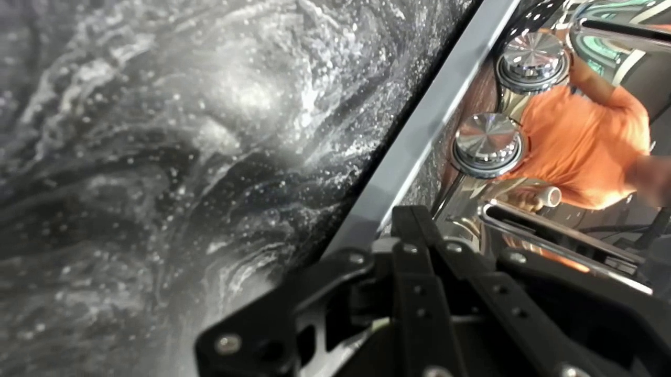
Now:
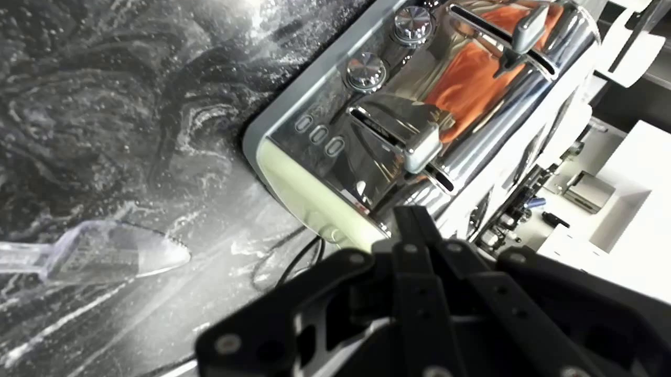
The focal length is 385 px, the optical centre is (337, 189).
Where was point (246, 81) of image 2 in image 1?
[301, 197]
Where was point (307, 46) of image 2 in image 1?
[378, 124]
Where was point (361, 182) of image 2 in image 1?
hidden
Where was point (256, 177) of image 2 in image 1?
hidden
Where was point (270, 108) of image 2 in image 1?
[346, 228]
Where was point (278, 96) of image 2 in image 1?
[350, 206]
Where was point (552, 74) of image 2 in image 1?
out of view
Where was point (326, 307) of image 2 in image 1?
on the gripper
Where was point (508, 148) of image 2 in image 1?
out of view
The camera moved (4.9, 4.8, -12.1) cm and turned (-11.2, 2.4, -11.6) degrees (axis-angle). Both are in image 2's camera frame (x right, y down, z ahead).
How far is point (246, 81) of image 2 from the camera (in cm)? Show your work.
In image 1: (301, 197)
Lens distortion: small
Without the rotation = (301, 197) rotated by (11.2, -2.4, 11.6) degrees = (291, 112)
Shift in x = 291 − 246 = 45 px
Pixels from centre = 291 − 337 = -46 px
Depth = (focal length × move right − pixels from centre × move ahead) ÷ shift = (385 × 4.9 − (-46) × (-12.1)) ÷ 45 = (1886.5 − 556.6) ÷ 45 = 1329.9 ÷ 45 = 29.6 cm
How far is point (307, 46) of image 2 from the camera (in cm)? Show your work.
In image 1: (378, 124)
Lens distortion: small
Without the rotation = (378, 124) rotated by (11.2, -2.4, 11.6) degrees = (384, 53)
Shift in x = 384 − 307 = 77 px
Pixels from centre = 384 − 337 = 47 px
Depth = (focal length × move right − pixels from centre × move ahead) ÷ shift = (385 × 4.9 − 47 × (-12.1)) ÷ 77 = (1886.5 − (-568.7)) ÷ 77 = 2455.2 ÷ 77 = 31.9 cm
